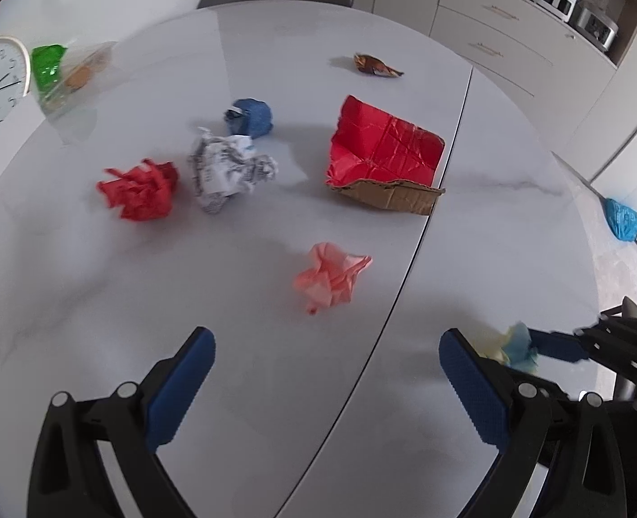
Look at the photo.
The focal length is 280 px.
The scene depth at pixel (401,146) is 21 cm.
The scene depth at pixel (181,139) is 24 cm.
The scene depth at pixel (226,453) is 13 cm.
The scene depth at pixel (298,203) is 21 cm.
The scene depth at pixel (365,134) is 20 cm.
The scene depth at pixel (361,362) is 16 cm.
Seen from the camera, pixel (195,195) lies at a depth of 21 cm.
